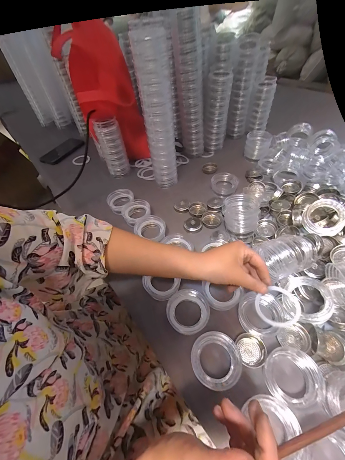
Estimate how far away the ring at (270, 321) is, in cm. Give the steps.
Opposite edges: (255, 307), (300, 307)
True size ≈ 6.6 cm
Size in pixels = 300 − 255 = 45 px
Focal length ≈ 200 px
Depth = focal length × true size / size in pixels = 200 × 6.6 / 45 = 29.3 cm
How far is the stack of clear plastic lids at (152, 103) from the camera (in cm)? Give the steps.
Opposite edges: (144, 18), (172, 186)
True size ≈ 40.0 cm
Size in pixels = √((172 − 144)² + (186 − 18)²) = 170 px
Depth = focal length × true size / size in pixels = 200 × 40.0 / 170 = 47.1 cm
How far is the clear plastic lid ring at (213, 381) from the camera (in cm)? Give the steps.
Opposite edges: (216, 331), (216, 391)
True size ≈ 8.7 cm
Size in pixels = 391 − 331 = 60 px
Depth = focal length × true size / size in pixels = 200 × 8.7 / 60 = 29.0 cm
